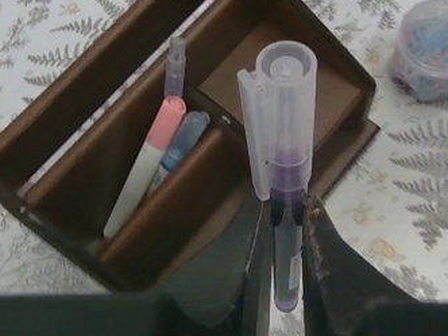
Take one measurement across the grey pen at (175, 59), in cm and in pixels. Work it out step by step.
Real size: about 3.2 cm
Edge pixels: (173, 96), (177, 37)
Size in the image = sqrt((177 - 173)^2 + (96 - 37)^2) = 59 px
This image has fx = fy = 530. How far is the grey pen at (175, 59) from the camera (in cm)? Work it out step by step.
Depth = focal length * real size / size in the image = 530 * 3.2 / 59 = 28.7 cm
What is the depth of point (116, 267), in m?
0.274
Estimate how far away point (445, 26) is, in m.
0.373
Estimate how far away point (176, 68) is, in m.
0.273
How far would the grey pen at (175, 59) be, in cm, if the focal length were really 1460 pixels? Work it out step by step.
Depth = focal length * real size / size in the image = 1460 * 3.2 / 59 = 79.2 cm
